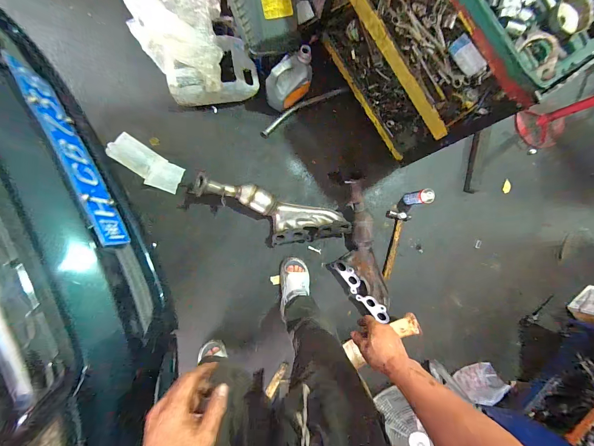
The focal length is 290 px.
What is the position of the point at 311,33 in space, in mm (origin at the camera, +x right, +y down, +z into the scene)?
(64, -817, 1237)

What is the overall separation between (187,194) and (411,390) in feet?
3.755

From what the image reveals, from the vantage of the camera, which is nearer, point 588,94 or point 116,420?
point 116,420

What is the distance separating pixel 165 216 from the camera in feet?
4.152

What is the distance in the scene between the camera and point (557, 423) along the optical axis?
4.323 feet

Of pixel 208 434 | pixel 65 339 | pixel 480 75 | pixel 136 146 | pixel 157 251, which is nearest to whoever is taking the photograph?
pixel 208 434

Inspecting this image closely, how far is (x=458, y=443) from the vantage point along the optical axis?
0.372m

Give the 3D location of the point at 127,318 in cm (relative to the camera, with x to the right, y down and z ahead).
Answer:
(-37.7, 21.2, 63.6)

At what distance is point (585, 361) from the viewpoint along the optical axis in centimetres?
130.3

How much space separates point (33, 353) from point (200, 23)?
119.5 cm

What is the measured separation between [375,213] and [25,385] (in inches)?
48.46

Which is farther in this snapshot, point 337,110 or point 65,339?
point 337,110

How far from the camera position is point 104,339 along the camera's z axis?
1.884 feet

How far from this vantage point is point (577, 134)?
146.2 cm

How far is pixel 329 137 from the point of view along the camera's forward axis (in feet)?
4.407

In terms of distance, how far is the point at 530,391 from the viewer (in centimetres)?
139.0

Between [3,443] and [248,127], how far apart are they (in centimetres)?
119.7

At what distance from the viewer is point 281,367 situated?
4.260ft

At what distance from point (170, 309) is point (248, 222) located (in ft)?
2.055

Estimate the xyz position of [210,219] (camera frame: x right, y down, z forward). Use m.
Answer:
(-0.411, -0.019, 1.358)

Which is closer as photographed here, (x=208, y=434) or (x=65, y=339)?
(x=208, y=434)

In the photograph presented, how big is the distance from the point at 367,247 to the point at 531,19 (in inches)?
35.30

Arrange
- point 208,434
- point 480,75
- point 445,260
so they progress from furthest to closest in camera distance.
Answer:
1. point 445,260
2. point 480,75
3. point 208,434
